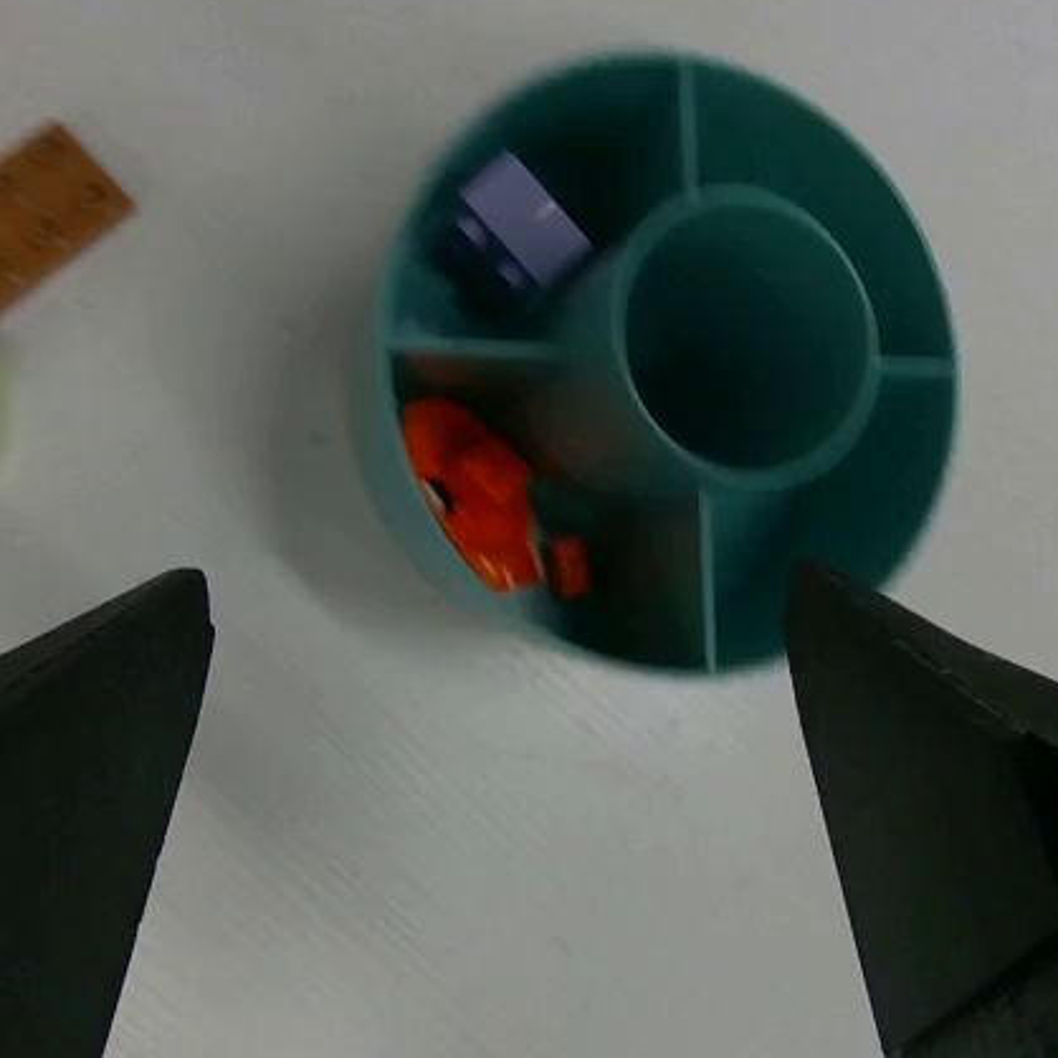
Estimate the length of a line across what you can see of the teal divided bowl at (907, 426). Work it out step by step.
Actual size ≈ 15.6 cm
Edge pixels: (571, 644), (766, 82)
Size in pixels = sqrt((766 - 571)^2 + (644 - 82)^2) = 595 px
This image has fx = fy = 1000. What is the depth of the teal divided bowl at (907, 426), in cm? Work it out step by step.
Distance = focal length * actual size / size in pixels = 1000 * 15.6 / 595 = 26.2 cm
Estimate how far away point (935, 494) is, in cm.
24.9
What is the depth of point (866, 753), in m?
0.11
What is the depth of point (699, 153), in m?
0.26
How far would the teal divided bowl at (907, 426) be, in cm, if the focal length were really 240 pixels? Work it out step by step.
Distance = focal length * actual size / size in pixels = 240 * 15.6 / 595 = 6.3 cm
